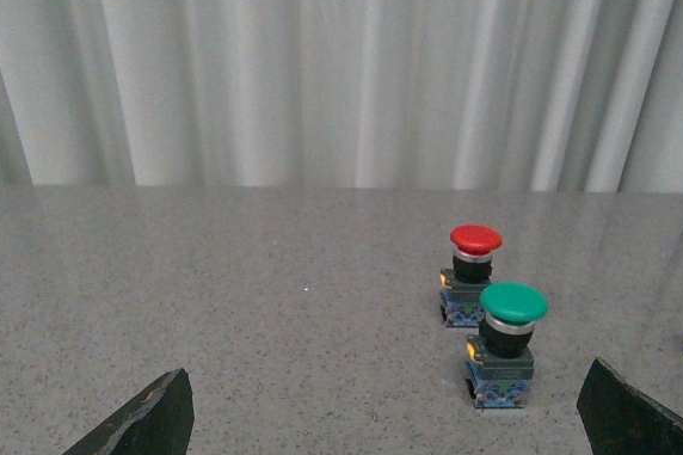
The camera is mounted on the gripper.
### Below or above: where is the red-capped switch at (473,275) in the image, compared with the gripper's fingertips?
above

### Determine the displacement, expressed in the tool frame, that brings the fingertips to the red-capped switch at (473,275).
right by 95 mm; down by 106 mm; forward by 235 mm

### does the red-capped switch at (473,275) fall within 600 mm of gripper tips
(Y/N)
Y

